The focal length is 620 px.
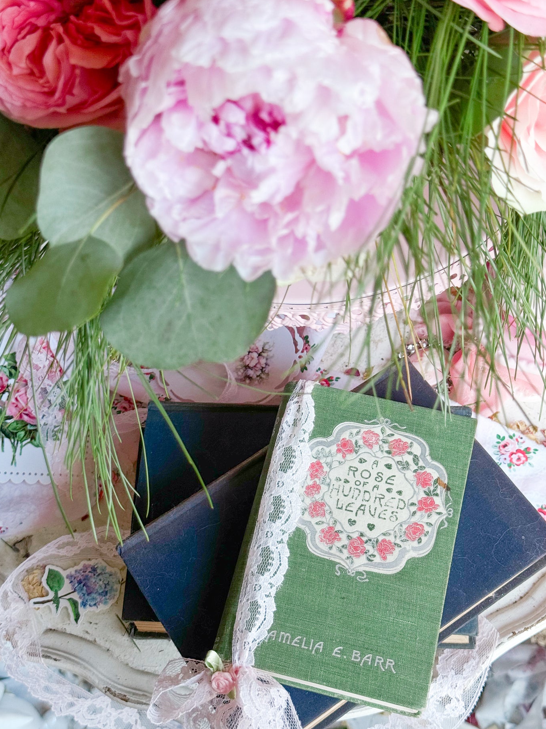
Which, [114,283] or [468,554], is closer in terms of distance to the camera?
[114,283]

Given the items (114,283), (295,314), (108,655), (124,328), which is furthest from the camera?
(108,655)

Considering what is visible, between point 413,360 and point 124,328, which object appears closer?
point 124,328

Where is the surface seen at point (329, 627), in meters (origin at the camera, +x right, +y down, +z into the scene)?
(0.04, 0.18, 0.42)

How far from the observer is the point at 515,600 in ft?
1.86

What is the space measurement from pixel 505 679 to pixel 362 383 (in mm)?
321

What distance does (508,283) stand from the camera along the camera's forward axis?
1.15ft

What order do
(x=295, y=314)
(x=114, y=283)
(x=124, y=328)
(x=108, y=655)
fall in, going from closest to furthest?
(x=124, y=328), (x=114, y=283), (x=295, y=314), (x=108, y=655)

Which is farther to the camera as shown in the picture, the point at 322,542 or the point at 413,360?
the point at 413,360

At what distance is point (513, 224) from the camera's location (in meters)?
0.27

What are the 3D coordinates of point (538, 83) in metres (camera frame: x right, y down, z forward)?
(0.10, -0.10, 0.23)

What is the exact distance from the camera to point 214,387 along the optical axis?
55 cm

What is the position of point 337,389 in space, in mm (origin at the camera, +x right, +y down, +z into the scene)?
(47, 18, 443)

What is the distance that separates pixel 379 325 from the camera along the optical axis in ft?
1.83

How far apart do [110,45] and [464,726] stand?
0.59 meters

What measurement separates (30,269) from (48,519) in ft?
1.30

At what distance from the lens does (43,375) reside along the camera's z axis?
51 cm

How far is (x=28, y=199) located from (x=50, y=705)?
18.5 inches

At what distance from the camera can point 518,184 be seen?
0.24 meters

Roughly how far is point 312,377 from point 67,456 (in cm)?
26

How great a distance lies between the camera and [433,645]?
1.36 ft

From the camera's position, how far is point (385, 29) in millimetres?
252

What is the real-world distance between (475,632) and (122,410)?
0.35 metres
